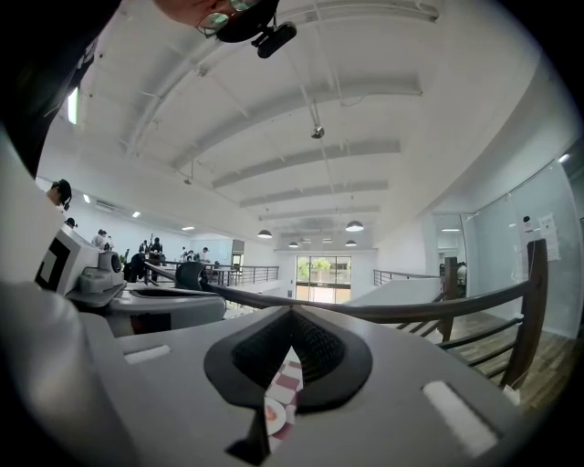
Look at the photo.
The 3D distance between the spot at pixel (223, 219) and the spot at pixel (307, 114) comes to 13.6 feet.
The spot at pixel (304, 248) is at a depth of 20.7 feet.
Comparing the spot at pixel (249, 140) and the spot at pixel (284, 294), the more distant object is the spot at pixel (284, 294).
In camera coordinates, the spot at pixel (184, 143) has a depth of 7.3 feet.
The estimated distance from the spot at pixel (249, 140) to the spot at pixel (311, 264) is 16.9 feet.
